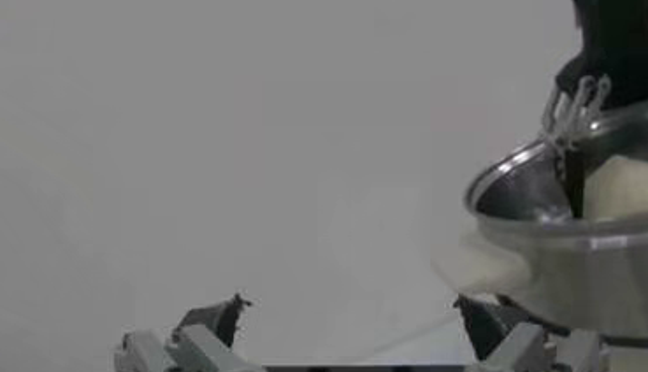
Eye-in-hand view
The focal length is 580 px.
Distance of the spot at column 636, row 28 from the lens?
386 millimeters.

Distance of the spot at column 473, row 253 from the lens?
383 millimeters.

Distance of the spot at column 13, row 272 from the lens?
692 millimeters.

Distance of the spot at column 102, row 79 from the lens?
661 millimeters.

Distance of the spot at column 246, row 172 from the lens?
694 millimeters.

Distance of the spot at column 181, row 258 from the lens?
707 millimeters.

